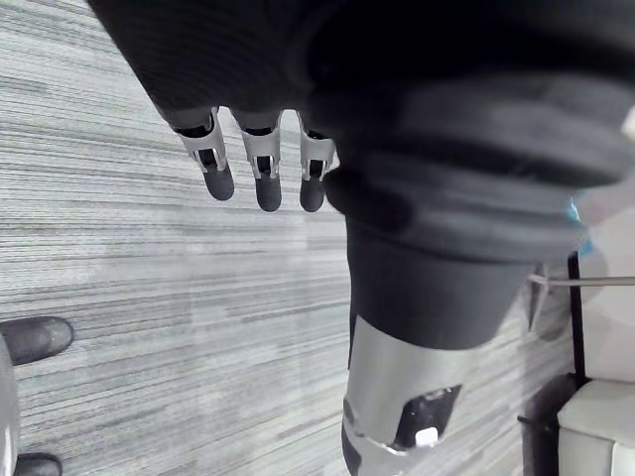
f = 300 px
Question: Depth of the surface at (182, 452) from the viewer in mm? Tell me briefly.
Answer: The surface at (182, 452) has a depth from the camera of 510 millimetres.

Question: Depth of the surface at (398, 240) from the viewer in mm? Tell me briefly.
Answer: The surface at (398, 240) has a depth from the camera of 69 millimetres.

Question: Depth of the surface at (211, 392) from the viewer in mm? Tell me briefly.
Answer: The surface at (211, 392) has a depth from the camera of 542 millimetres.

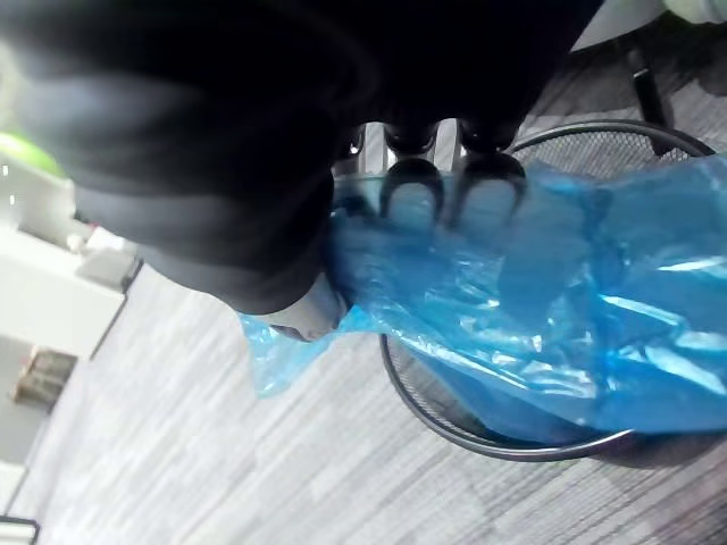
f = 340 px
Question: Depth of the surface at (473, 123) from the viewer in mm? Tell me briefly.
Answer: The surface at (473, 123) has a depth from the camera of 87 millimetres.

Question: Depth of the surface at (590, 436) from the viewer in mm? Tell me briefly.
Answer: The surface at (590, 436) has a depth from the camera of 280 millimetres.

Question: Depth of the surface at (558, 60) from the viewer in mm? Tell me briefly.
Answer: The surface at (558, 60) has a depth from the camera of 84 millimetres.

